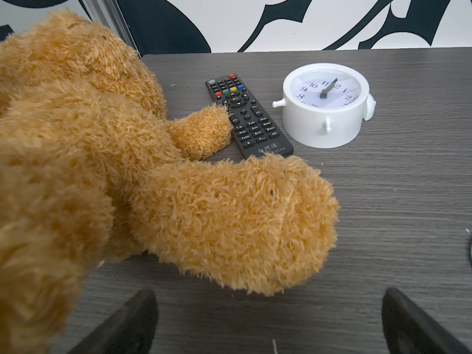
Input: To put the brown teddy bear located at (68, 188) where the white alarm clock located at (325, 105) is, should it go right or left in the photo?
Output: right
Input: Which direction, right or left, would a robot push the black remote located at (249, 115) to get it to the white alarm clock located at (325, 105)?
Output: right
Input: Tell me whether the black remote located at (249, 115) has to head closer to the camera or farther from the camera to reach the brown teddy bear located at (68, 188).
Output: closer
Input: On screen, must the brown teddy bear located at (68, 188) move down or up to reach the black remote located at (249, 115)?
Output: up
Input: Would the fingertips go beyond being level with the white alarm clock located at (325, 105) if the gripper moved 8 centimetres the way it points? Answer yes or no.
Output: no
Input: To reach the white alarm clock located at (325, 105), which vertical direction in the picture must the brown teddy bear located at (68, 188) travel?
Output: up
